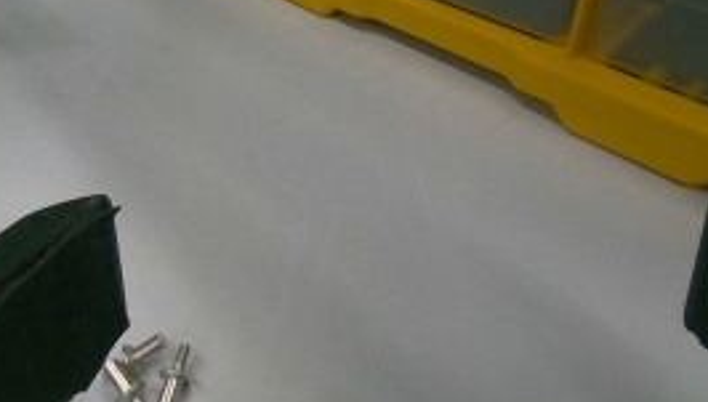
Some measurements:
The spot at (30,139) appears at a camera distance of 235 millimetres.
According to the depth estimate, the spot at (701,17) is 183 millimetres from the camera.
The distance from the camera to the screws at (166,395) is 153 millimetres.
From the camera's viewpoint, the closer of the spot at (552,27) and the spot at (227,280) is the spot at (227,280).
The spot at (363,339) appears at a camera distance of 168 millimetres.
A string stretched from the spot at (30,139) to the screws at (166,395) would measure 139 millimetres.
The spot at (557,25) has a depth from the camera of 222 millimetres.
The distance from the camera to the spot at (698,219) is 199 millimetres.
